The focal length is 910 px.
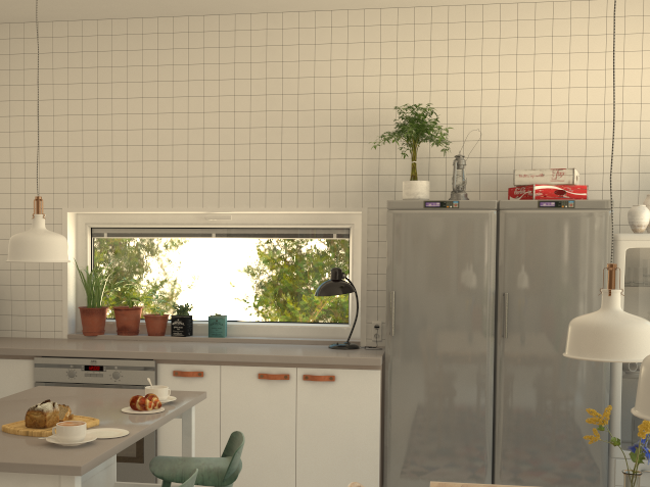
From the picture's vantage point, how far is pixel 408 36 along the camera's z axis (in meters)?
5.33

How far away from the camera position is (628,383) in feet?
15.5

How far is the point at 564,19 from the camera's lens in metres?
5.22

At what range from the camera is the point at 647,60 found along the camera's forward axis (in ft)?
17.0

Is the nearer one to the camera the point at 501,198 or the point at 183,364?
the point at 183,364

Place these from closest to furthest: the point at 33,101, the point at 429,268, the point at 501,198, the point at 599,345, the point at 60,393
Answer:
the point at 599,345, the point at 60,393, the point at 429,268, the point at 501,198, the point at 33,101

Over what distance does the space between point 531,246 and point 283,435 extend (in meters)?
1.64

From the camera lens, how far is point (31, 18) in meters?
5.55

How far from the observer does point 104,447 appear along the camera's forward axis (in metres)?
2.80

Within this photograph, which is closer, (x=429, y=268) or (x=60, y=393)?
(x=60, y=393)

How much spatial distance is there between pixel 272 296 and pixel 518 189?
1633mm

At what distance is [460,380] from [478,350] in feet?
0.60

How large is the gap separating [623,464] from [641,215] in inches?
50.4

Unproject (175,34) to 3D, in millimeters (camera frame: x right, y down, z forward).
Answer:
(-905, -1262, 5508)

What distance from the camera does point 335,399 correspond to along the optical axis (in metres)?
4.80

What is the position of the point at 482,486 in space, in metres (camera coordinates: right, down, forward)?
(0.49, 0.76, 2.82)

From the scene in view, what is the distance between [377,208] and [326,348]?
87 cm

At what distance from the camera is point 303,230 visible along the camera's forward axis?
558 cm

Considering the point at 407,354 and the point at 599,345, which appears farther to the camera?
the point at 407,354

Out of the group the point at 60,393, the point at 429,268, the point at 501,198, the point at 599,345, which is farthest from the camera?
the point at 501,198

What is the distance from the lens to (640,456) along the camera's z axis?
2134 millimetres

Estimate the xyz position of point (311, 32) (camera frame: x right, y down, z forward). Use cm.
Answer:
(-8, -124, 541)

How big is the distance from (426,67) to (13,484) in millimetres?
3539
